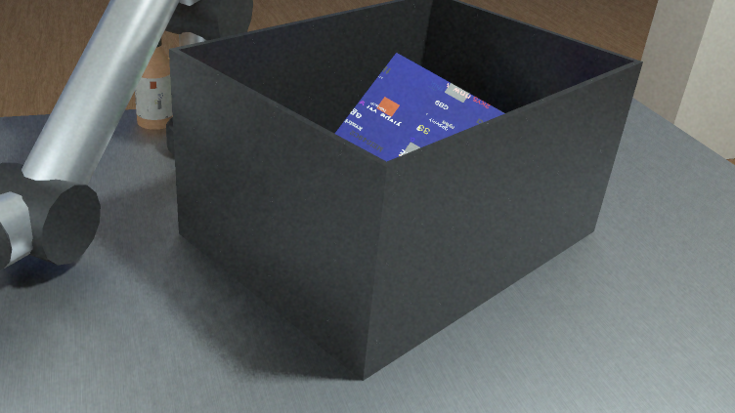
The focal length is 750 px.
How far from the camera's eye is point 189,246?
832mm

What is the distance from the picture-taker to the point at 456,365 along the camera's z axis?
0.708 metres

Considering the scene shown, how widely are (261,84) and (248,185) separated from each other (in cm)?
17.0

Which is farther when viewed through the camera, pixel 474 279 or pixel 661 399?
pixel 474 279

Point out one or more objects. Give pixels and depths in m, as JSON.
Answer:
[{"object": "bottle", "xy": [154, 92], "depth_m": 1.038}]

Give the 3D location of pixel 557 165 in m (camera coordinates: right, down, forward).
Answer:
(0.195, -0.042, 0.777)

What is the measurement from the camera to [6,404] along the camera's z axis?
0.619m

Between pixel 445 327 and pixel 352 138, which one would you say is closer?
pixel 445 327

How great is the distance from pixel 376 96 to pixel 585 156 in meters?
0.240

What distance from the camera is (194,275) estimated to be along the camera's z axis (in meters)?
0.788

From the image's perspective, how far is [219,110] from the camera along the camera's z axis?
707 millimetres

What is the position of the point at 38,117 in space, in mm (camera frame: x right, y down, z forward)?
(-473, -128, 1069)

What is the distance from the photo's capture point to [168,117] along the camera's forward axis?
3.513ft

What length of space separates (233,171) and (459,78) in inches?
15.55

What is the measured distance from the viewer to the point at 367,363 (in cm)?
67.3

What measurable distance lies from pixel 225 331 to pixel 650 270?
1.595 ft

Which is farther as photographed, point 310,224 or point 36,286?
point 36,286

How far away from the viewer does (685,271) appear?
87.4 centimetres
